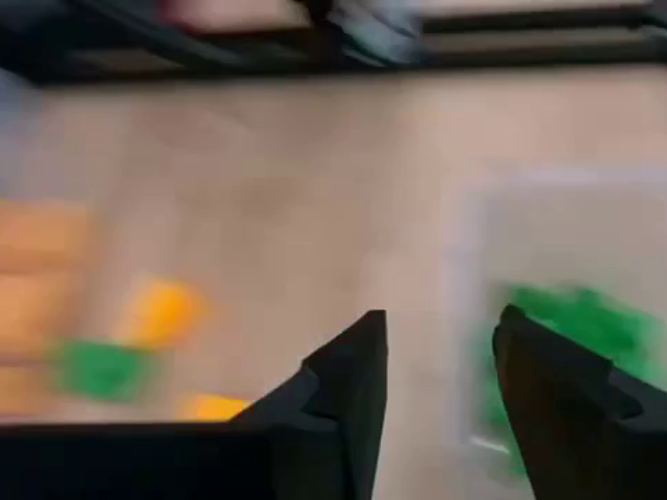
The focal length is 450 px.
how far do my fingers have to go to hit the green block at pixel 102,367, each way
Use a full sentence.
The gripper-frame move from the fingertips to the green block at pixel 102,367 is 23.8 cm left, 14.7 cm down and 19.3 cm forward.

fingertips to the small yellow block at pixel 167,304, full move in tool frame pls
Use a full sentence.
The hand-frame displacement from the fingertips to the small yellow block at pixel 167,304 is 19.9 cm left, 11.3 cm down and 23.2 cm forward.

